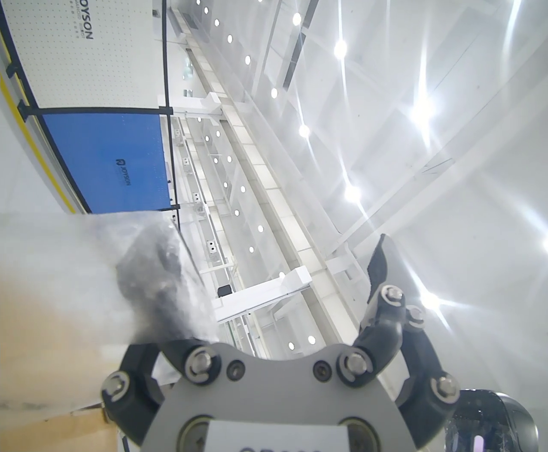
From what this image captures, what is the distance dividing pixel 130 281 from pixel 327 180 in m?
5.861

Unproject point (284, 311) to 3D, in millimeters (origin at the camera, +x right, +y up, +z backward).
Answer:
(354, -2728, -6492)

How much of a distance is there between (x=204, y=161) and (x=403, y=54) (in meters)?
7.412

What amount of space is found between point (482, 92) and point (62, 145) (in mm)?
5605

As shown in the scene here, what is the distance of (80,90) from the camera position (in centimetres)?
156.9

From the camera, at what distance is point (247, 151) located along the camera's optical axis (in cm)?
724.3

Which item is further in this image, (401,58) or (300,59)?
(300,59)

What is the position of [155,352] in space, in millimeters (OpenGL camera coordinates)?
(-48, -51, -81)

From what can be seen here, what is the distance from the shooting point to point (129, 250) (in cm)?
8.0

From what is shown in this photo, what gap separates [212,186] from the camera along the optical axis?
8430mm

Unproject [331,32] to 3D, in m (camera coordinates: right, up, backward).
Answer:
(1.328, 4.516, -4.494)

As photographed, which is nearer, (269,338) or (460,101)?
(460,101)

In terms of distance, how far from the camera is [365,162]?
15.328 feet

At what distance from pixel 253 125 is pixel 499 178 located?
22.751ft

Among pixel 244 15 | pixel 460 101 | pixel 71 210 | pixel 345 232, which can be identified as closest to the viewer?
pixel 71 210

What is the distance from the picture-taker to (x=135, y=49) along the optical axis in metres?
1.492

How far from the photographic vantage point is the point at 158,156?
223.4cm

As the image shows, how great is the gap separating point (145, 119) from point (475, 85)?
477.3 centimetres

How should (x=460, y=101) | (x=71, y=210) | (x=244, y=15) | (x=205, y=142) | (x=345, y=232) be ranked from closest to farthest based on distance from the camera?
(x=71, y=210), (x=460, y=101), (x=345, y=232), (x=244, y=15), (x=205, y=142)

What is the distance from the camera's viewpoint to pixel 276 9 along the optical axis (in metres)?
5.350

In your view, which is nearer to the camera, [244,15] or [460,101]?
[460,101]

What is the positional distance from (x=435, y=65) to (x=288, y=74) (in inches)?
152.94

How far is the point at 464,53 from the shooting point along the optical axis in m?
2.872
